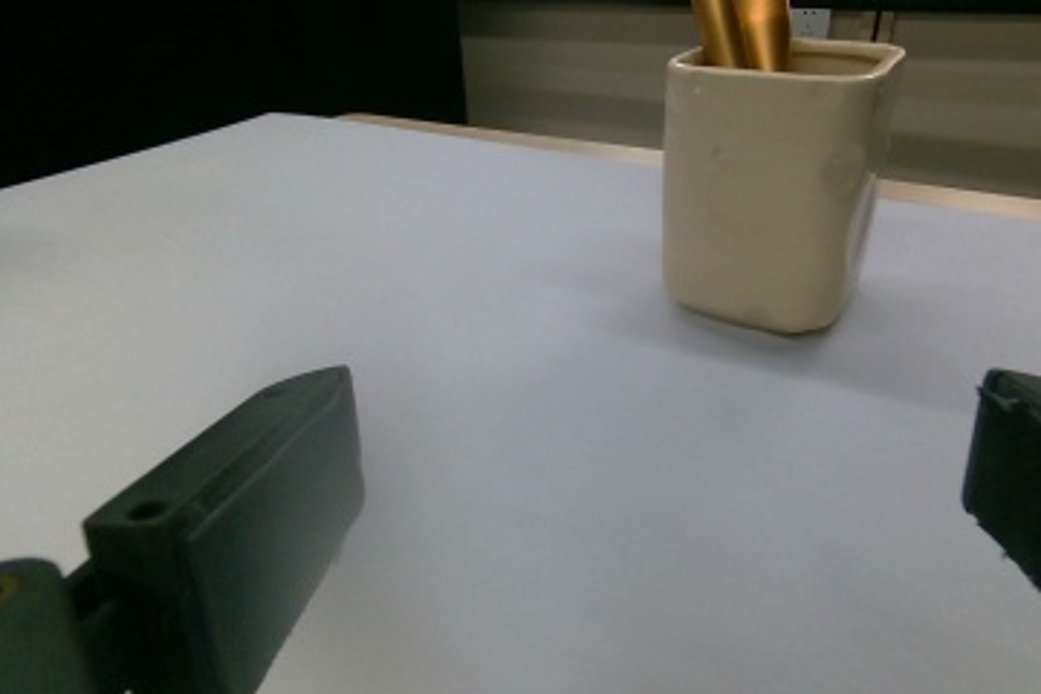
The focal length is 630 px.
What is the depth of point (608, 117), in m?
1.64
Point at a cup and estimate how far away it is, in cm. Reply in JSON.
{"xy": [776, 137], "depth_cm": 22.9}
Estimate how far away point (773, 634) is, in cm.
16.2
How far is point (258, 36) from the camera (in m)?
1.11
